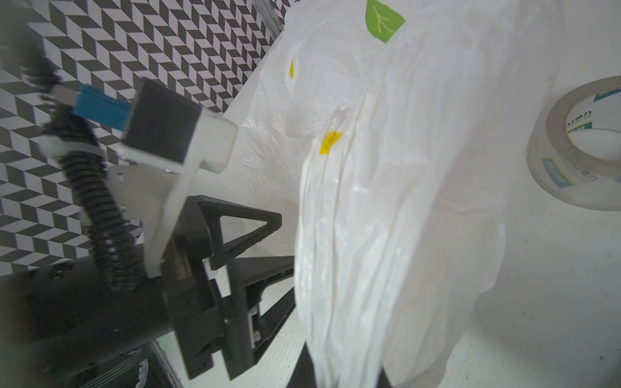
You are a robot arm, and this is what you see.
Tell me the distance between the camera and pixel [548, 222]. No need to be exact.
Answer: 201 millimetres
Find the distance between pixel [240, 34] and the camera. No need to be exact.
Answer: 581 millimetres
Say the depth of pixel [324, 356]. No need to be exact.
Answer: 65 millimetres
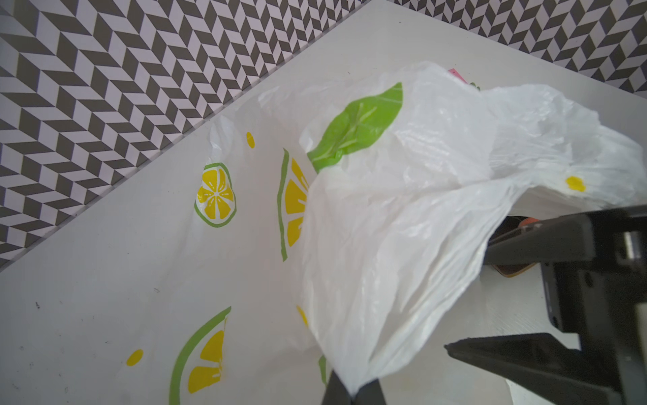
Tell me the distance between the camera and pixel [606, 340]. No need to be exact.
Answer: 105 millimetres
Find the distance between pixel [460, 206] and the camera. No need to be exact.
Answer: 81 millimetres
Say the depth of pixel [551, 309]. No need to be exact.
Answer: 134 millimetres
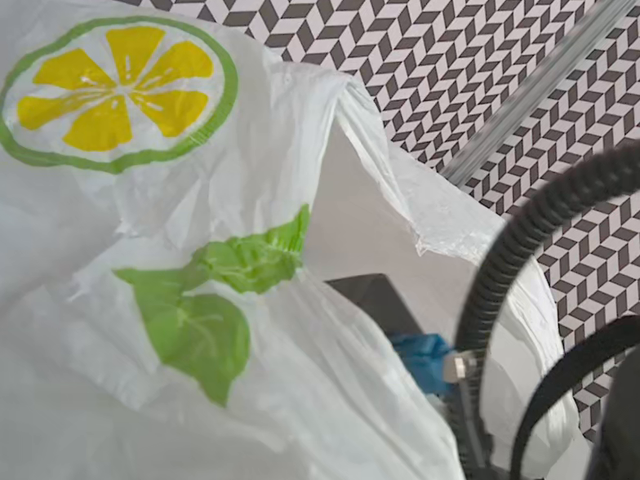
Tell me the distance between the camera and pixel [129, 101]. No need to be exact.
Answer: 191 millimetres
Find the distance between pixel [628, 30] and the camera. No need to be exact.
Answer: 786 millimetres
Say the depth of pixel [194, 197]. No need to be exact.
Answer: 163 millimetres
